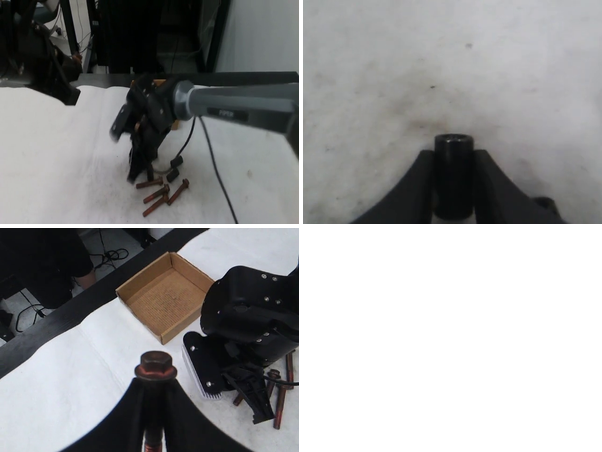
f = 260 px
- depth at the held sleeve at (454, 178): 108 mm
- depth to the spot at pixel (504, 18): 137 mm
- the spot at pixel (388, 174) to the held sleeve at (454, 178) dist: 49 mm
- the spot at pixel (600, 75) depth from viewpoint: 141 mm
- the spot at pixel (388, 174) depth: 141 mm
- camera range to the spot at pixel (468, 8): 136 mm
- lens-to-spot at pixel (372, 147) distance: 140 mm
